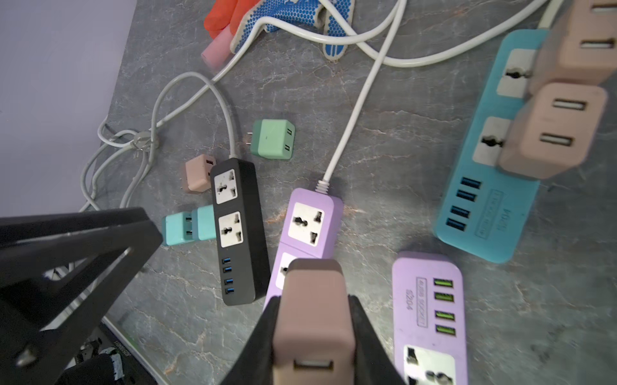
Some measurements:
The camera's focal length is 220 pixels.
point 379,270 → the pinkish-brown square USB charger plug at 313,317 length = 15.9 centimetres
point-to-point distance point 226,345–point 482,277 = 29.5 centimetres
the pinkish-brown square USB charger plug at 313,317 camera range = 7.1 centimetres
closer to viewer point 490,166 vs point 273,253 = point 490,166
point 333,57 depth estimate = 25.3 centimetres
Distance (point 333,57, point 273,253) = 22.8 centimetres
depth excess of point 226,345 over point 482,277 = 10.1 centimetres
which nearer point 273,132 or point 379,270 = point 379,270
